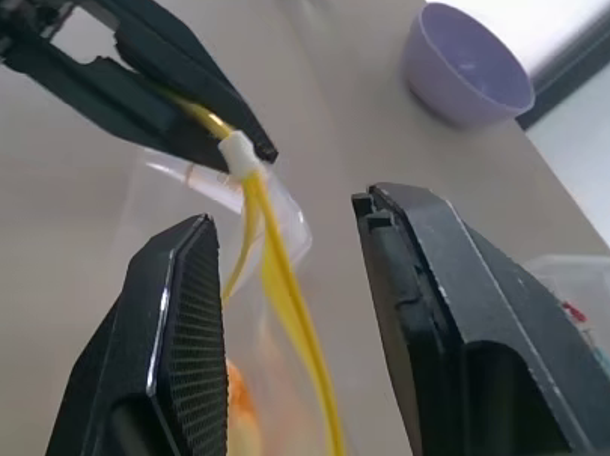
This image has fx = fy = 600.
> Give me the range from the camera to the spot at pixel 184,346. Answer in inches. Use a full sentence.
The camera depth at the spot at pixel 184,346 is 2.8 in.
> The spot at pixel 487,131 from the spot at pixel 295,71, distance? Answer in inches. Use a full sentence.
The vector from the spot at pixel 487,131 to the spot at pixel 295,71 has a length of 9.5 in.
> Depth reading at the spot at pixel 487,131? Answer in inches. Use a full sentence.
From the viewpoint of this photo, the spot at pixel 487,131 is 24.4 in away.
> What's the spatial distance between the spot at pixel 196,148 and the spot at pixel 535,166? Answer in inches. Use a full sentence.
The spot at pixel 196,148 and the spot at pixel 535,166 sit about 22.2 in from each other.
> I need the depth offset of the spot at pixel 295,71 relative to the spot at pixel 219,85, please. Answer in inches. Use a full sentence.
Measured from the camera, the spot at pixel 295,71 sits behind the spot at pixel 219,85 by 13.1 in.
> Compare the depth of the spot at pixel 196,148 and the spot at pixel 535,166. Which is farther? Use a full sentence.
Of the spot at pixel 196,148 and the spot at pixel 535,166, the camera is farther from the spot at pixel 535,166.
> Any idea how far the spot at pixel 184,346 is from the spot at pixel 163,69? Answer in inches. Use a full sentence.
A string stretched from the spot at pixel 184,346 to the spot at pixel 163,69 would measure 3.5 in.
